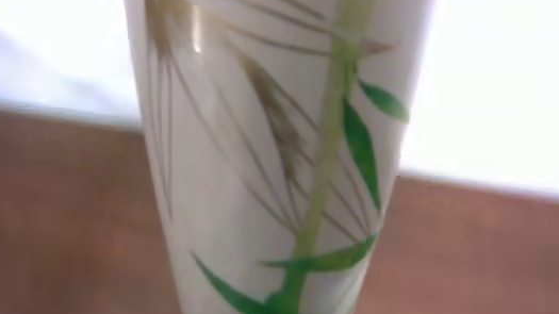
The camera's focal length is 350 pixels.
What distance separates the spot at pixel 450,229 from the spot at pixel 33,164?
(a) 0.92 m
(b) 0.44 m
(b)

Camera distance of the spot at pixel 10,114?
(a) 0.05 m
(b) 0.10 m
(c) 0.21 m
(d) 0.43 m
(d)

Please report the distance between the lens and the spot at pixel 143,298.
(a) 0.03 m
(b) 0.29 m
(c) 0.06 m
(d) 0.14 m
(b)

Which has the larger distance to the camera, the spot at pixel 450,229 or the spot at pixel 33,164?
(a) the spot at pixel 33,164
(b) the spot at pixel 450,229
(a)

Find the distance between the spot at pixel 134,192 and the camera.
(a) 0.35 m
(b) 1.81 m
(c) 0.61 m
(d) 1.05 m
(a)

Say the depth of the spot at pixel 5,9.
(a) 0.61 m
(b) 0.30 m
(b)

